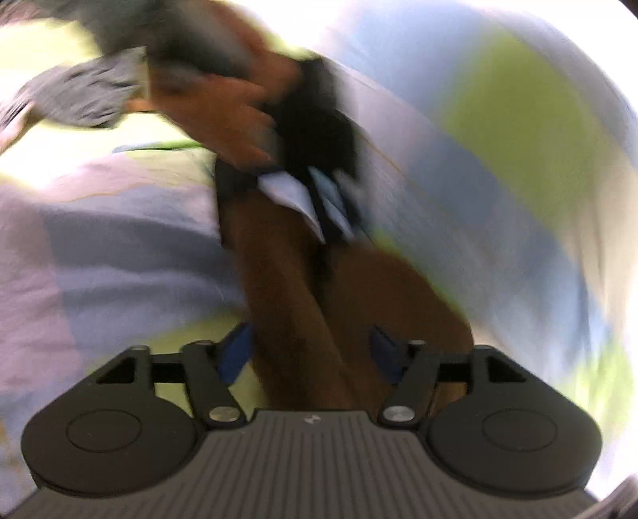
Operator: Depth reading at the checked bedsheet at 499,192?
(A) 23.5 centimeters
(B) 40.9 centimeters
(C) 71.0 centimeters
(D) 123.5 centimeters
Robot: A
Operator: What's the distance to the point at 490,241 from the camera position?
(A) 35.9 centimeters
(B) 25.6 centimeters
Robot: B
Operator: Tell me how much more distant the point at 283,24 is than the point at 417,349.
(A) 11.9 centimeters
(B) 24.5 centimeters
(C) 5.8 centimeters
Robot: B
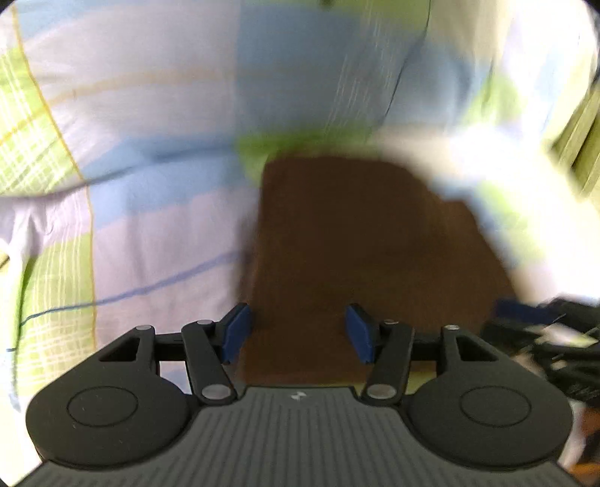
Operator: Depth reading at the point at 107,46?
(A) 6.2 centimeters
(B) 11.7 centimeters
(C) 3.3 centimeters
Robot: B
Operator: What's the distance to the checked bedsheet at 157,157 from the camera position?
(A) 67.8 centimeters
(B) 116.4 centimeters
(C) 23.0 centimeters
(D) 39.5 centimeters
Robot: C
